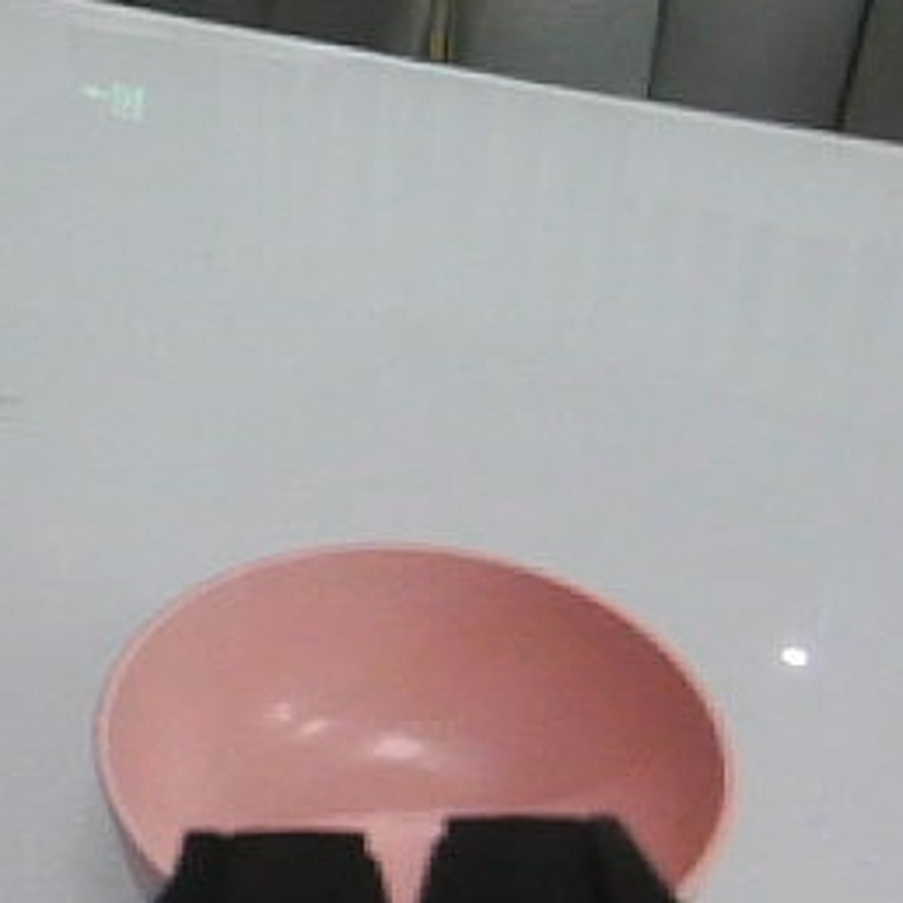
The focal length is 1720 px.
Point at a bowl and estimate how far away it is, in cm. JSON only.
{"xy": [386, 691], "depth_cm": 42.5}
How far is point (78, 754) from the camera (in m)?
0.44
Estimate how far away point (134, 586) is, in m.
0.50
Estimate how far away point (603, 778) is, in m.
0.41
